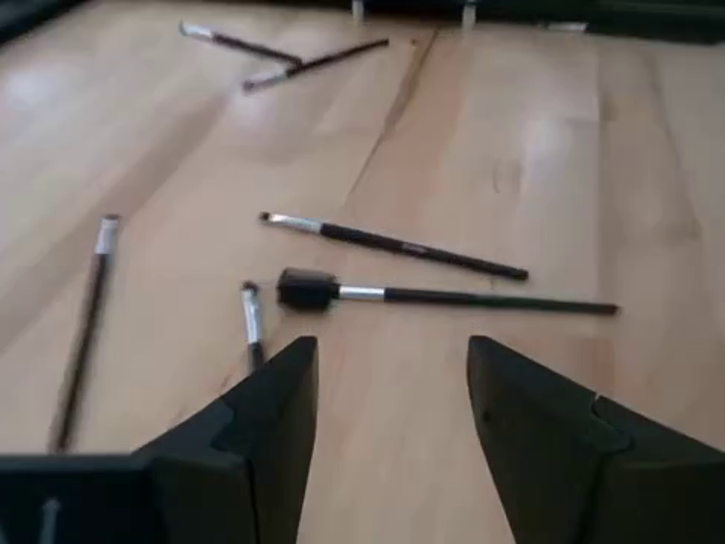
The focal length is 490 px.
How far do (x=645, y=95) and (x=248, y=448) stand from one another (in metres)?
0.396

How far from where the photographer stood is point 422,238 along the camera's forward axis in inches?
10.00

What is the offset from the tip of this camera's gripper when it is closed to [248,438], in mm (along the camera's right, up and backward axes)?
(-22, -1, 47)

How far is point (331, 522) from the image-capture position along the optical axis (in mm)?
159

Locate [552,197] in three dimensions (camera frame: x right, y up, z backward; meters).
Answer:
(0.106, 0.042, -0.276)

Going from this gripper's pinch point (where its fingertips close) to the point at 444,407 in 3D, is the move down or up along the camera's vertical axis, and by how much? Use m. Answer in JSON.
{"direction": "down", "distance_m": 0.032}

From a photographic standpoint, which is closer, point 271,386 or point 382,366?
point 271,386

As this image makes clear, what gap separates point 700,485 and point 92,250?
0.890 ft

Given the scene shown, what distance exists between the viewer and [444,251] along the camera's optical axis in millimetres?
247

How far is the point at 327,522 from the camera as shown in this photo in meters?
0.159

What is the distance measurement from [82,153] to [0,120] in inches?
3.71

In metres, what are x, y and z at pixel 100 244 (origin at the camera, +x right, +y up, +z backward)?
(-0.139, 0.015, -0.256)

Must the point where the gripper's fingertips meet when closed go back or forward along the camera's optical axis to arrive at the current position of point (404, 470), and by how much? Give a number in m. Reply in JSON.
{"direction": "forward", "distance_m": 0.061}

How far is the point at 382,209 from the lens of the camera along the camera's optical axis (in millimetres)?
272

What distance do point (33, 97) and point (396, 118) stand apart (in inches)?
11.26

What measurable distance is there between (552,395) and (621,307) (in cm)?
16.8

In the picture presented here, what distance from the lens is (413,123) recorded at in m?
0.335

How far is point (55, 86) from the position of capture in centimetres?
38.9

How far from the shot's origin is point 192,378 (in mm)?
198

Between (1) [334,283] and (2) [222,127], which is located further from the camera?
(2) [222,127]

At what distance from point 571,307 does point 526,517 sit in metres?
0.156

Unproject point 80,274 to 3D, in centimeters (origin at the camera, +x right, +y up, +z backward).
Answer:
(-14.1, -0.1, -24.1)

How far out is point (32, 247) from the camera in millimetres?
255

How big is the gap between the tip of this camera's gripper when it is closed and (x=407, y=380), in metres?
0.090

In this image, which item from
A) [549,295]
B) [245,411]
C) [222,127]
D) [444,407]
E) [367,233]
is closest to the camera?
[245,411]

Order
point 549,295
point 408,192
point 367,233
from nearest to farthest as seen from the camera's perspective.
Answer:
point 549,295
point 367,233
point 408,192

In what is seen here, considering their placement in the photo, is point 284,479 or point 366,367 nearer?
point 284,479
